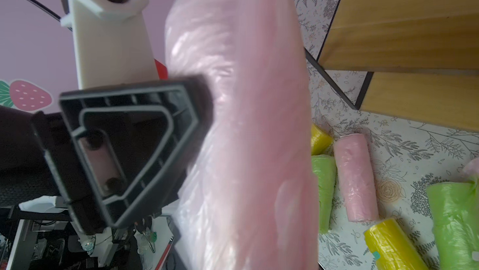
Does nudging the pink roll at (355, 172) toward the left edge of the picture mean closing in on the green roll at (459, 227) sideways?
no
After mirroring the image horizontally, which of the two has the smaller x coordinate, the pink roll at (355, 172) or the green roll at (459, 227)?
the green roll
